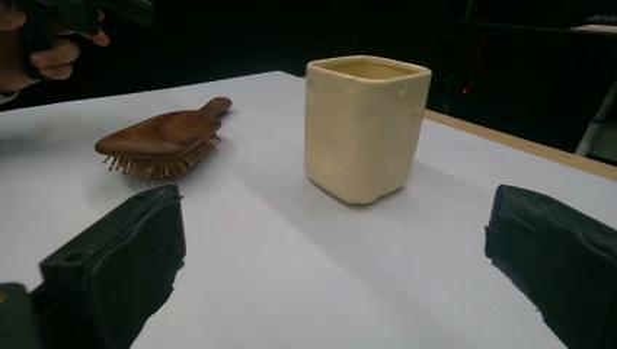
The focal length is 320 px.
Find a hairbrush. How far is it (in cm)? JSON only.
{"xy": [162, 146], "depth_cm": 26.9}
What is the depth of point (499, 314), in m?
0.183
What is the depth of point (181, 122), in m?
0.314
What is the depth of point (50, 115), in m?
0.443
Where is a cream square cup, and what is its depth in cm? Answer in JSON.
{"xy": [367, 90], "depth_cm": 21.7}
